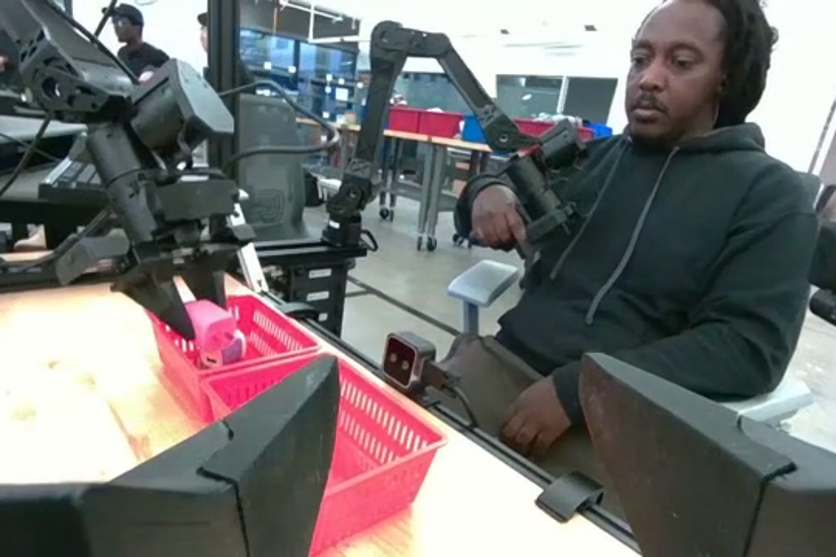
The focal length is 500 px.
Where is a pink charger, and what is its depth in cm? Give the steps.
Location: (219, 339)
Edge pixels: (195, 336), (236, 326)
Apparent size = sqrt((236 - 195)**2 + (336 - 326)**2) = 42 px
True size ~ 3.6 cm
Distance = focal length * true size / apparent size = 500 * 3.6 / 42 = 42.9 cm
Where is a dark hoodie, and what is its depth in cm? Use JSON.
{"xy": [671, 287], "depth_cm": 58.1}
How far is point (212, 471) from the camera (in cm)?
6.0
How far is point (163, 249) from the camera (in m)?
0.431
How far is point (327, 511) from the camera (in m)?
0.290
